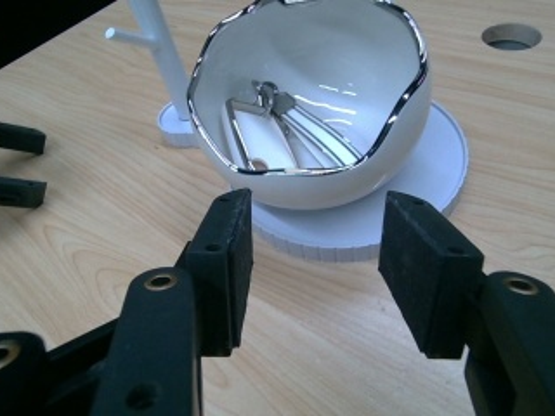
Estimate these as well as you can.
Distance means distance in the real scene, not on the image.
Find the distance between the spot at pixel (139, 23) and the spot at pixel (543, 262).
29.9 cm
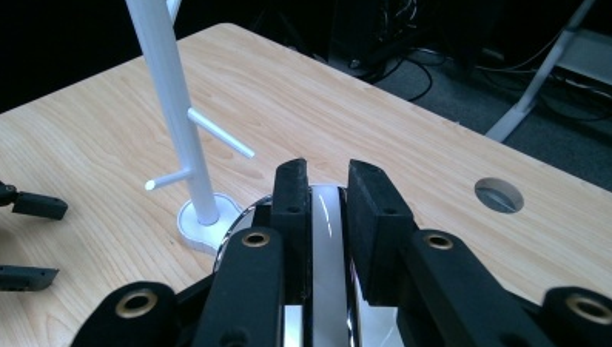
Find the distance between the spot at pixel (84, 8) and the spot at pixel (581, 87).
205.9 cm
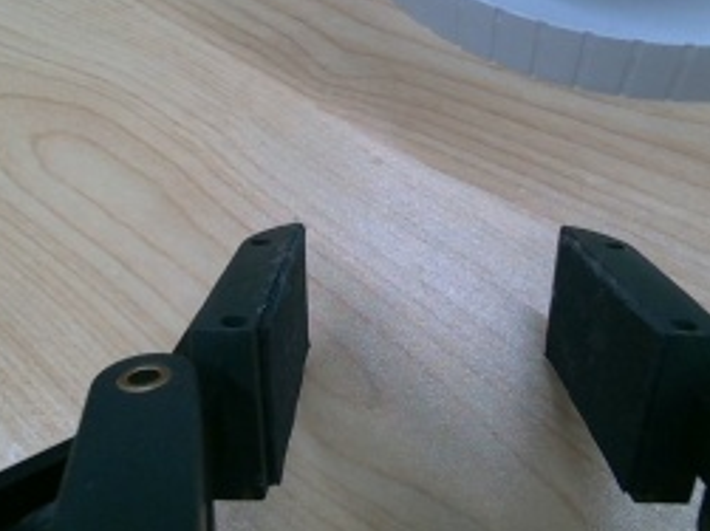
Find the distance between the spot at pixel (100, 103) and the spot at pixel (502, 57).
9.7 cm
